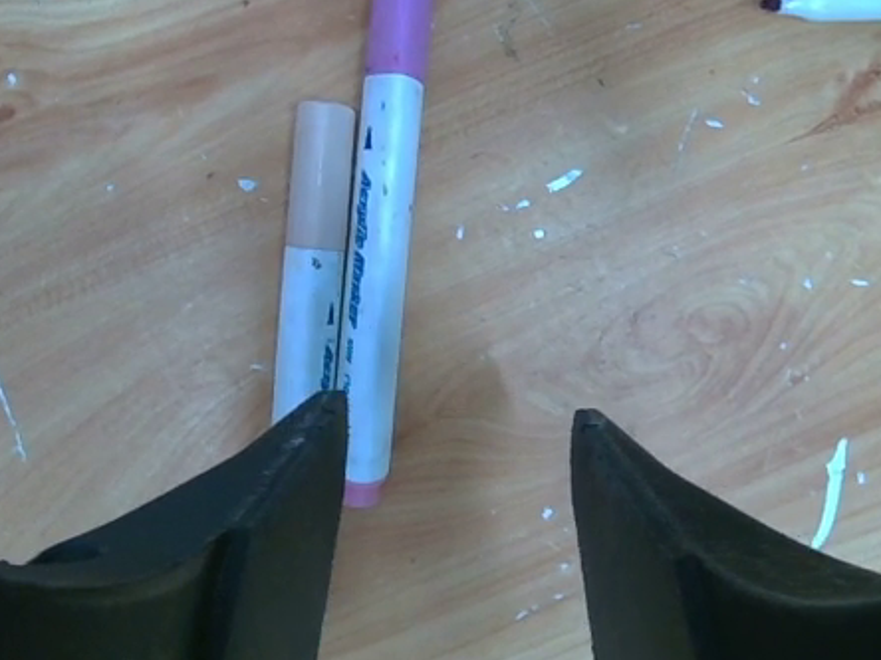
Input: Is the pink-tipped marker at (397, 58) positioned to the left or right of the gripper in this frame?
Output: It's left for the pink-tipped marker at (397, 58).
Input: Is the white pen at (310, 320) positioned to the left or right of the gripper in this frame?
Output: It's left for the white pen at (310, 320).
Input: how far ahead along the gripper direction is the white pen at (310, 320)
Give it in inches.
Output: About 0.9 in.
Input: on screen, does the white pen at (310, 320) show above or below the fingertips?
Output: In the frame, the white pen at (310, 320) is above the fingertips.
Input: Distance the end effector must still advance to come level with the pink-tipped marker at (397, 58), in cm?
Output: It's 6.1 cm.
